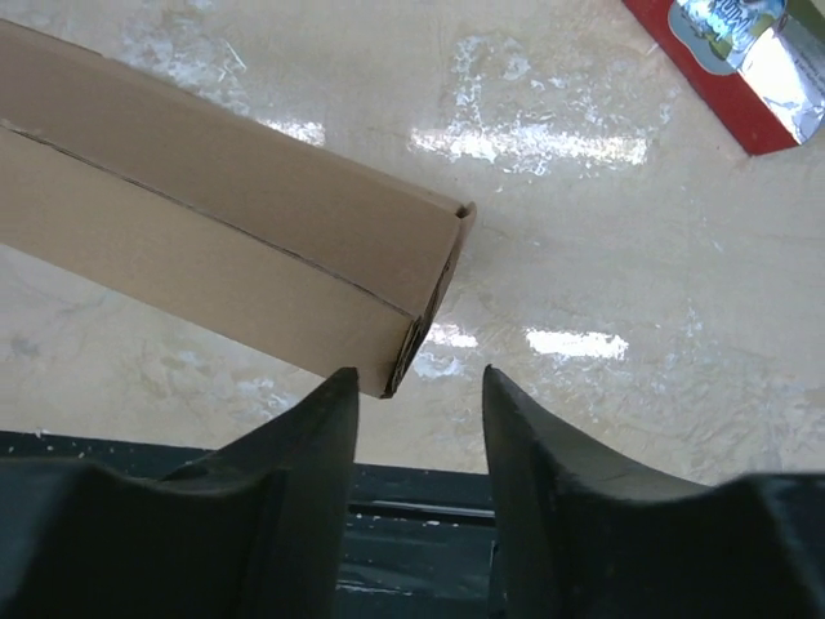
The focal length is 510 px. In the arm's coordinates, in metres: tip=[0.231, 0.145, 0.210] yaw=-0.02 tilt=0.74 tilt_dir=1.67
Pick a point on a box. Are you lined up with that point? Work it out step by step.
Box: pixel (219, 245)
Where the gripper would land, going straight down: (452, 301)
Error right in the image ≈ -0.062 m
Error up in the image ≈ 0.039 m
Image right, in the arm's axes = (cos(yaw), sin(yaw)) = (cos(-0.02), sin(-0.02)) = (1.000, -0.020)
Image up, in the arm's axes = (-sin(yaw), cos(yaw)) = (0.020, 1.000)
Move = error right × image right + error up × image up = -0.062 × (1.000, -0.020) + 0.039 × (0.020, 1.000) = (-0.061, 0.040) m
New position = tip + move = (0.231, 0.145) + (-0.061, 0.040) = (0.170, 0.185) m
Distance to move = √((-0.061)² + 0.040²) = 0.073 m
Lined up (within 0.02 m)? 0.073 ≥ 0.02, so no
